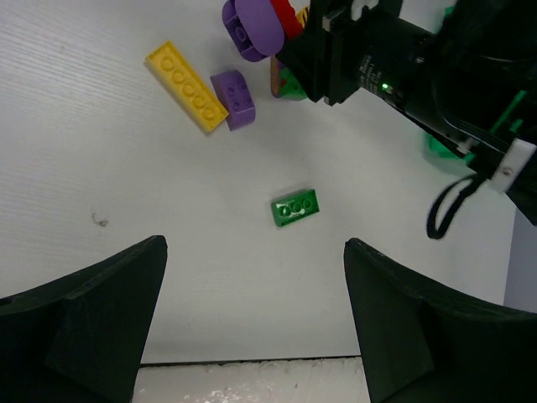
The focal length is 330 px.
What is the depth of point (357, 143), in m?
0.47
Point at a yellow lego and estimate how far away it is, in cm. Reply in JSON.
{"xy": [166, 62], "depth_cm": 33.0}
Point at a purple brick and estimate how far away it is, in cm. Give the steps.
Pixel: (230, 86)
Opposite edges: (225, 72), (244, 125)
Span in pixels = √((244 - 225)² + (125 - 72)²) = 56 px
Physical span ≈ 6.0 cm
Depth = focal length × physical span / span in pixels = 330 × 6.0 / 56 = 35.4 cm
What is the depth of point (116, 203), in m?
0.32
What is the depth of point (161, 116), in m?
0.34
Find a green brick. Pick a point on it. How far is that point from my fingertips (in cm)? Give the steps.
Where the fingertips would meet: at (253, 243), depth ≈ 14.9 cm
Green brick: at (299, 206), depth ≈ 41.5 cm
Ahead = object depth - fingertip depth = 41.5 - 14.9 = 26.6 cm
Right of the fingertips ≈ 4.8 cm
Down from the fingertips ≈ -1.7 cm
Straight-line distance = √(ahead² + right² + down²) = √(26.6² + 4.8² + (-1.7)²) = 27.1 cm
